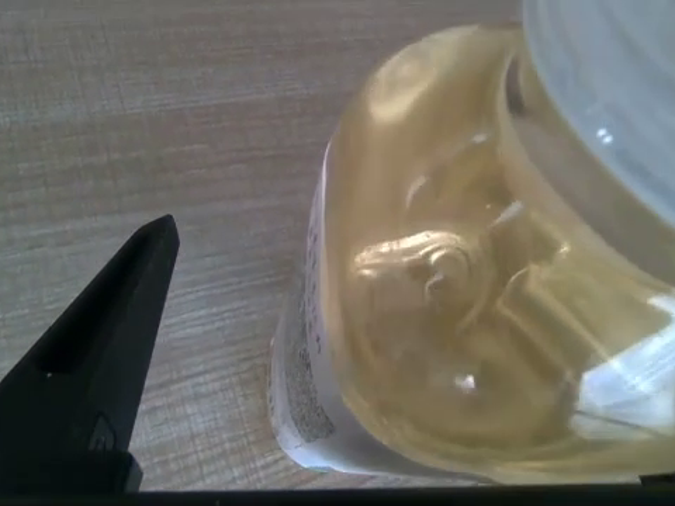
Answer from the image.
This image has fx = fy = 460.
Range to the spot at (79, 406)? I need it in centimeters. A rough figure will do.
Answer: 7
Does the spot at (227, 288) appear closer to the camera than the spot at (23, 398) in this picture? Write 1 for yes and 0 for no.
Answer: 0
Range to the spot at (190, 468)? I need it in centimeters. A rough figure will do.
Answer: 17
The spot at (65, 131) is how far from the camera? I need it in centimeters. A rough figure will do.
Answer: 20
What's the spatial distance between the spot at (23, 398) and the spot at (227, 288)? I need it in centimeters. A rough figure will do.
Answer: 13
